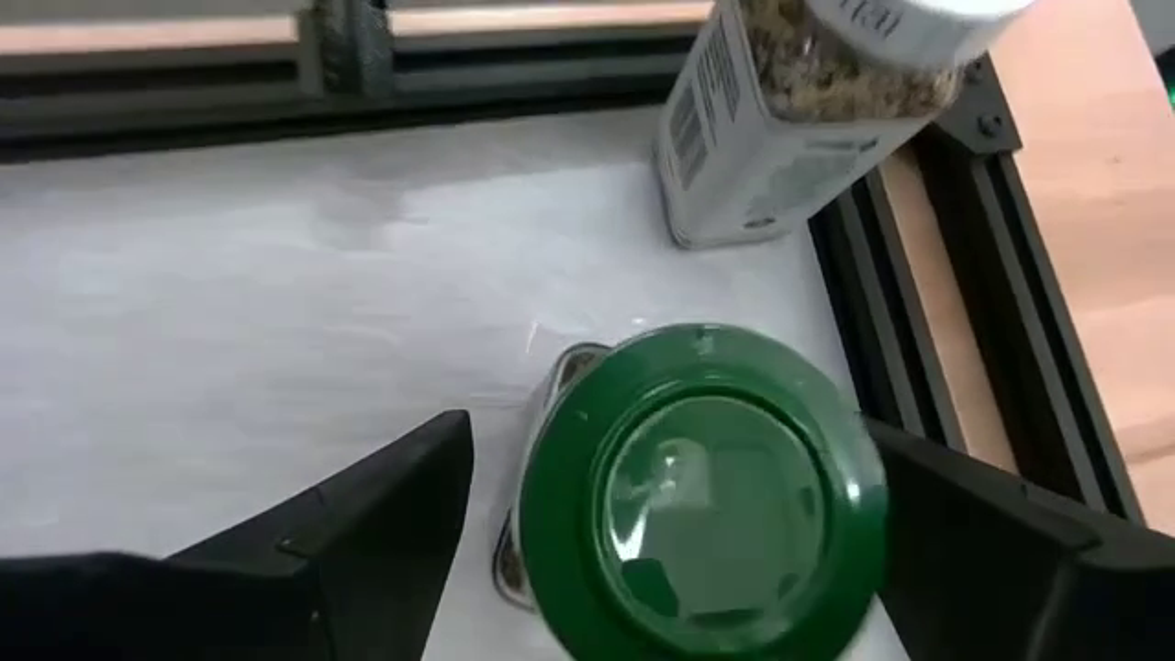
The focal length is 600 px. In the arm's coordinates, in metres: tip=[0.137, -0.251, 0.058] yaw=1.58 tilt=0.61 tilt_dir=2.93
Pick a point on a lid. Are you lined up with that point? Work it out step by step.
Lid: at (915, 33)
Going straight down, the gripper lands at: (653, 433)
Gap right in the image ≈ 0.038 m
Gap up in the image ≈ 0.063 m
Image right, in the arm's axes = (cos(yaw), sin(yaw)) = (cos(1.58), sin(1.58)) = (-0.009, 1.000)
Image up, in the arm's axes = (-sin(yaw), cos(yaw)) = (-1.000, -0.009)
Move = gap right × image right + gap up × image up = 0.038 × (-0.009, 1.000) + 0.063 × (-1.000, -0.009) = (-0.063, 0.037) m
Goal = tip + move = (0.137, -0.251) + (-0.063, 0.037) = (0.074, -0.214) m
Distance to move = √((-0.063)² + 0.037²) = 0.073 m
Lined up (within 0.02 m)? 0.073 ≥ 0.02, so no
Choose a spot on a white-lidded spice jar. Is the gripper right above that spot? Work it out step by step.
White-lidded spice jar: at (817, 79)
Going straight down, the gripper lands at: (653, 433)
Gap right in the image ≈ 0.030 m
Gap up in the image ≈ 0.066 m
Image right, in the arm's axes = (cos(yaw), sin(yaw)) = (cos(1.58), sin(1.58)) = (-0.009, 1.000)
Image up, in the arm's axes = (-sin(yaw), cos(yaw)) = (-1.000, -0.009)
Move = gap right × image right + gap up × image up = 0.030 × (-0.009, 1.000) + 0.066 × (-1.000, -0.009) = (-0.066, 0.029) m
Goal = tip + move = (0.137, -0.251) + (-0.066, 0.029) = (0.071, -0.222) m
Distance to move = √((-0.066)² + 0.029²) = 0.072 m
Lined up (within 0.02 m)? 0.072 ≥ 0.02, so no
